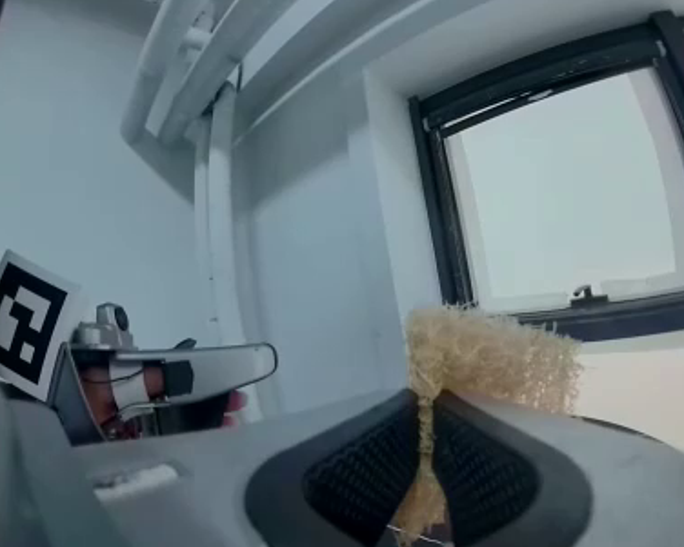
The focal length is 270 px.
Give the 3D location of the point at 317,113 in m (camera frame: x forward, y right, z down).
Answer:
(0.923, -0.114, -0.570)

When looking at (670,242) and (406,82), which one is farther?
(406,82)

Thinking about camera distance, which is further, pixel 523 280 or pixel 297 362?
pixel 297 362

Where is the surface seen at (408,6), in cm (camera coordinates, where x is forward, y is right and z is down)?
(61.6, 14.2, -82.8)

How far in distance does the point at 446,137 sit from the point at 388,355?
773 mm

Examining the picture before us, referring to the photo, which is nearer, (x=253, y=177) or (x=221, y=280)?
(x=221, y=280)

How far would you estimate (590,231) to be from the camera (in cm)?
59.4

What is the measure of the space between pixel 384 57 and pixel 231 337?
107.8cm

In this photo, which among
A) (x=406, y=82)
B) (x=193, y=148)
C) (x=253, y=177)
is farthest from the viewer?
(x=193, y=148)

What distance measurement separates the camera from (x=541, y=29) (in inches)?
18.87

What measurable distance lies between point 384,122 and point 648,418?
129.5 centimetres

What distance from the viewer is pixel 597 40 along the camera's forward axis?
0.42 metres

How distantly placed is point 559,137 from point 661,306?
2.012 feet

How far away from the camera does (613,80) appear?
1.452 ft

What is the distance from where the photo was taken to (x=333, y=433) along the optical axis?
73mm

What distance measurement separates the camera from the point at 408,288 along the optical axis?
2.460 ft

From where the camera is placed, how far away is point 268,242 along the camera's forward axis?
1185 millimetres

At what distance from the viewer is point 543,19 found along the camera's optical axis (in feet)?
1.44

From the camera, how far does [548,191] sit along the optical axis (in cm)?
67.0

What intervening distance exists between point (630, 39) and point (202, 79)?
1.49 meters

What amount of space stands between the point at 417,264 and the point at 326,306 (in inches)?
13.37

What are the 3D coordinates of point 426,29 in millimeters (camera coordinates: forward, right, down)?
(574, 188, -682)

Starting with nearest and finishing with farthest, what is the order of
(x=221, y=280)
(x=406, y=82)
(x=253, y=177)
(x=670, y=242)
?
(x=670, y=242) → (x=406, y=82) → (x=221, y=280) → (x=253, y=177)
